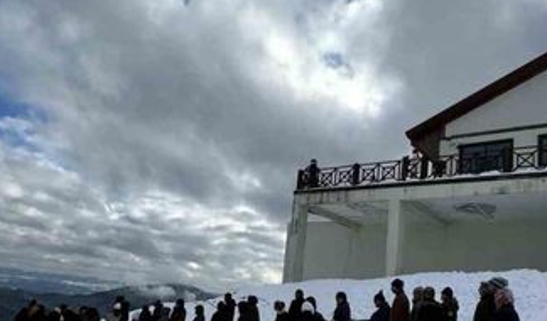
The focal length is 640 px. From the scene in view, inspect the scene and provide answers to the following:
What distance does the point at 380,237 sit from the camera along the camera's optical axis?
1097 inches

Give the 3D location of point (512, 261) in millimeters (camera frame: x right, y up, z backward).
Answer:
(9022, -3766, -24539)

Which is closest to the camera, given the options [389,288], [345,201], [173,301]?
[173,301]

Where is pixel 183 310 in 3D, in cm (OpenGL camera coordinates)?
(-193, -317, -1405)

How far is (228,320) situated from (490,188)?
1145 cm

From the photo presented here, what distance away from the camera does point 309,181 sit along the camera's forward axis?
84.8 ft

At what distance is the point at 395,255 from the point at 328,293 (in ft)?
11.4

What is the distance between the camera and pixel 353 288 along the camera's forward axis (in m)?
20.4

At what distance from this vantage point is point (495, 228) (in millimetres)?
25191

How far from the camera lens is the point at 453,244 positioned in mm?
26202

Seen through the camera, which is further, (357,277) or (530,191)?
(357,277)

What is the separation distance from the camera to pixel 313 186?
2566 cm

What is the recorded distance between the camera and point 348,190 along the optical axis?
24.4 metres

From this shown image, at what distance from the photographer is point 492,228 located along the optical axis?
25271 mm

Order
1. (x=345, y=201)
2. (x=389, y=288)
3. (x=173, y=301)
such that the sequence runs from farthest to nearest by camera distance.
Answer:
(x=345, y=201)
(x=389, y=288)
(x=173, y=301)

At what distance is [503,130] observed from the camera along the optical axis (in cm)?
2497

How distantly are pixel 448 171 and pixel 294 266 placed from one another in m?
7.20

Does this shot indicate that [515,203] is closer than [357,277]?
Yes

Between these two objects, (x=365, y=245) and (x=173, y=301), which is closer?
(x=173, y=301)

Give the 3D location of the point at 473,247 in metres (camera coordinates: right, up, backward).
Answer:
(7.88, -3.40, -25.56)

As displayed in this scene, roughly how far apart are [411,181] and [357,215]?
5.06m

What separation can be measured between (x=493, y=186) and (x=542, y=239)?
15.4 feet

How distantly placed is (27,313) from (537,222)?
17.8 meters
